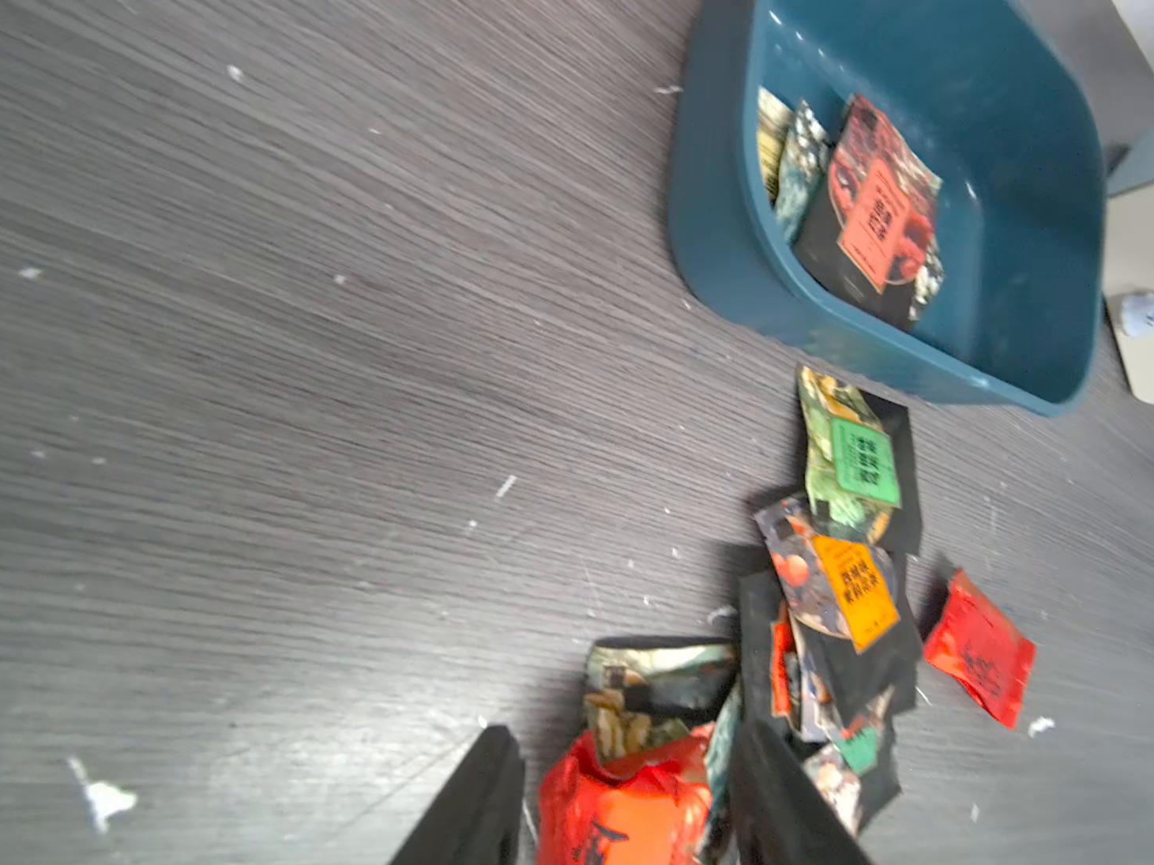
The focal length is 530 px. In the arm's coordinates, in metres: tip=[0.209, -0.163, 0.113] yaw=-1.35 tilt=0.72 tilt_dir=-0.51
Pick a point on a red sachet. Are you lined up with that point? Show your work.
Red sachet: at (979, 649)
Spot straight below the gripper: (464, 629)
Gap right in the picture ≈ 0.301 m
Gap up in the picture ≈ -0.046 m
Picture right, in the arm's axes = (cos(yaw), sin(yaw)) = (cos(-1.35), sin(-1.35)) = (0.219, -0.976)
Picture up, in the arm's axes = (-sin(yaw), cos(yaw)) = (0.976, 0.219)
Move = gap right × picture right + gap up × picture up = 0.301 × (0.219, -0.976) + (-0.046) × (0.976, 0.219) = (0.021, -0.304) m
Goal = tip + move = (0.209, -0.163) + (0.021, -0.304) = (0.230, -0.467) m
Distance to move = √(0.021² + (-0.304)²) = 0.305 m
Lined up (within 0.02 m)? 0.305 ≥ 0.02, so no
